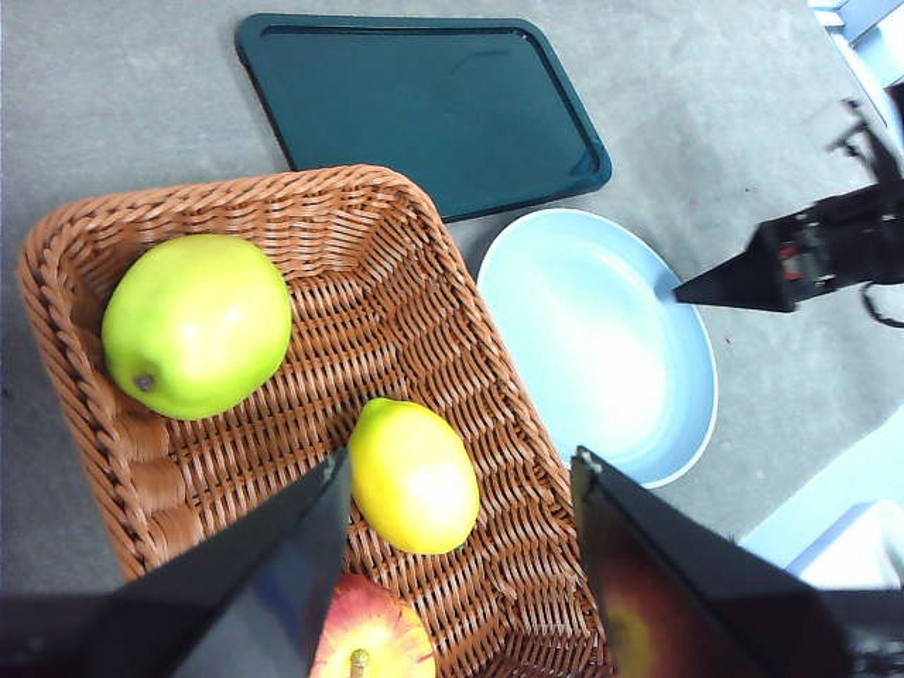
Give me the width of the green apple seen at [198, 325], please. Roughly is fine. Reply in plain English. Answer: The breadth of the green apple seen at [198, 325] is about 8cm.
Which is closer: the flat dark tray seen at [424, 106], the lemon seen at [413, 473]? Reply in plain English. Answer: In the depth comparison of the flat dark tray seen at [424, 106] and the lemon seen at [413, 473], the closer one is the lemon.
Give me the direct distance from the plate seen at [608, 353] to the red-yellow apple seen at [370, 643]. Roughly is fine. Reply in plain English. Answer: The Euclidean distance from the plate seen at [608, 353] to the red-yellow apple seen at [370, 643] measures 29cm.
